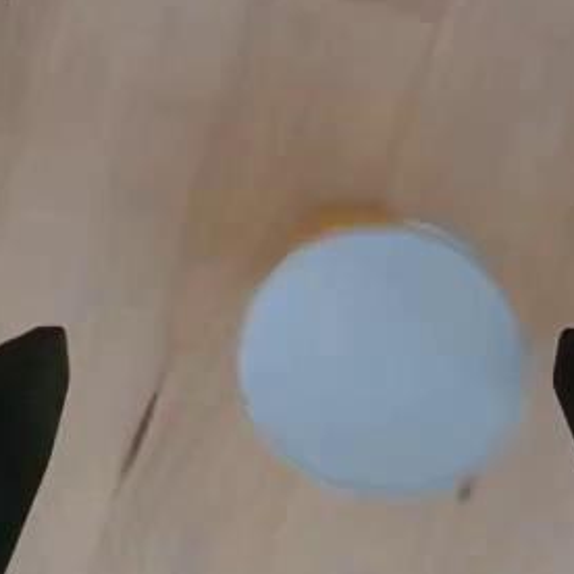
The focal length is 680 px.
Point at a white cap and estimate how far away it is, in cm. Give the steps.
Pixel: (379, 342)
Opposite edges: (240, 360), (520, 360)
Size in the image = 520 − 240 = 280 px
True size ≈ 5.0 cm
Depth = focal length × true size ÷ size in the image = 680 × 5.0 ÷ 280 = 12.1 cm
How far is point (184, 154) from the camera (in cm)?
17.9
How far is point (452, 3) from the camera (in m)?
0.17
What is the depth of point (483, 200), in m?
0.18
